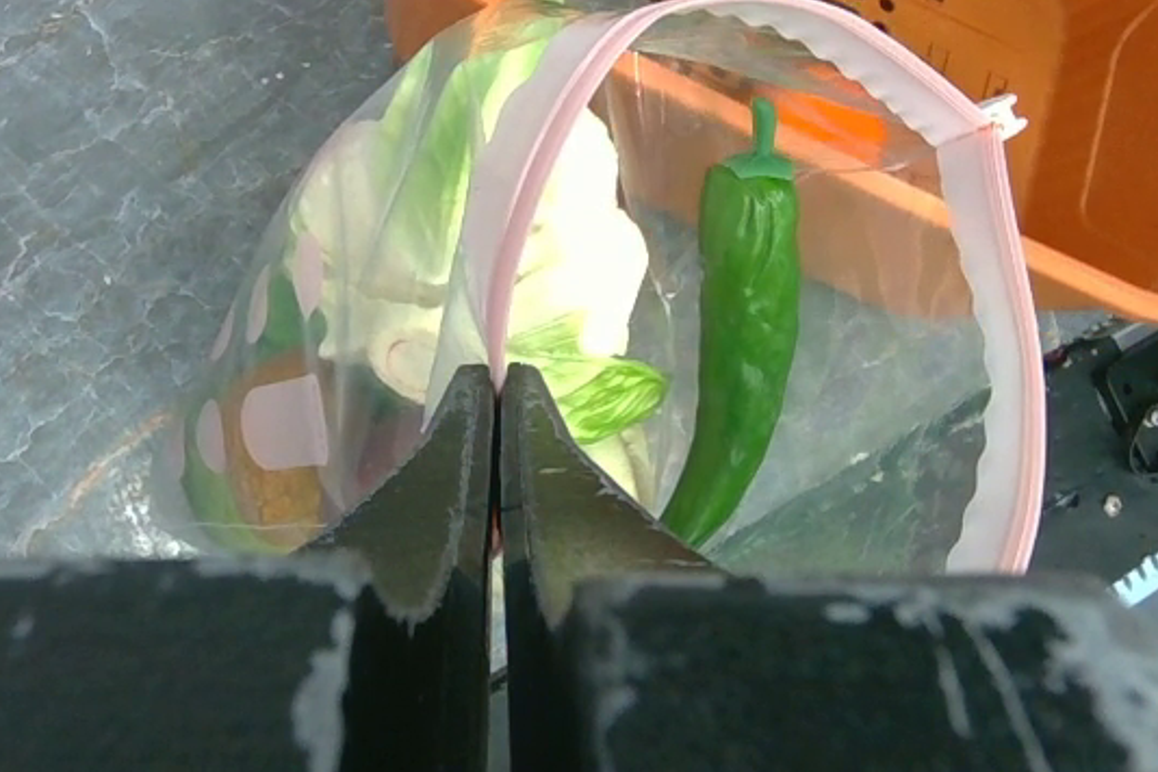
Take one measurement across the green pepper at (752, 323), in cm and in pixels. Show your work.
Physical size: about 2.4 cm
Opposite edges: (701, 317), (796, 329)
Size in the image = sqrt((796 - 701)^2 + (329 - 317)^2) = 96 px
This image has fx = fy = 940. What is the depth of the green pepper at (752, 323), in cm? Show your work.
Depth = focal length * physical size / size in the image = 940 * 2.4 / 96 = 23.5 cm
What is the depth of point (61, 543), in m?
0.387
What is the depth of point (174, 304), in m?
0.413
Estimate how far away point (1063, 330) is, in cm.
51.7
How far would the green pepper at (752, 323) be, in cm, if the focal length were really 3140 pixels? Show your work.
Depth = focal length * physical size / size in the image = 3140 * 2.4 / 96 = 78.5 cm
